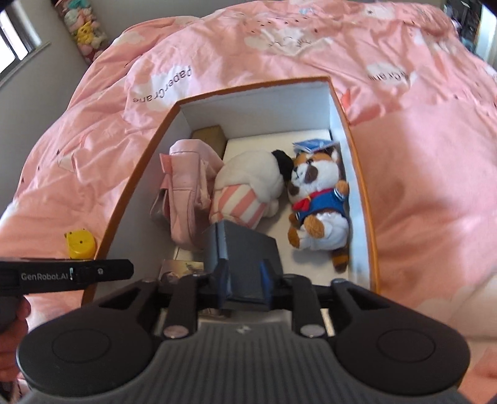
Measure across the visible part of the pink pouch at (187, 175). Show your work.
Actual size ≈ 11.2 cm
Endpoints: (172, 240), (196, 139)
Size in the image = √((196 - 172)² + (240 - 139)²) = 104 px
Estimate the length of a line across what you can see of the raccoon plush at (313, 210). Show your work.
Actual size ≈ 5.2 cm
Endpoints: (292, 210), (344, 210)
Size in the image = 344 - 292 = 52 px
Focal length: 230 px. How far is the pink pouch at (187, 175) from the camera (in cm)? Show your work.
Depth = focal length × actual size / size in the image = 230 × 11.2 / 104 = 24.8 cm
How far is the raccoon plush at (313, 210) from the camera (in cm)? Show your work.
Depth = focal length × actual size / size in the image = 230 × 5.2 / 52 = 23.0 cm
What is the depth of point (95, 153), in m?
0.403
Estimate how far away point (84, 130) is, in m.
0.447
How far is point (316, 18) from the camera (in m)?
0.518
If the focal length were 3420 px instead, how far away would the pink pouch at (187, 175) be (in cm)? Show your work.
Depth = focal length × actual size / size in the image = 3420 × 11.2 / 104 = 368.3 cm
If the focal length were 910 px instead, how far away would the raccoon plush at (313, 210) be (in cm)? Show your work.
Depth = focal length × actual size / size in the image = 910 × 5.2 / 52 = 91.0 cm
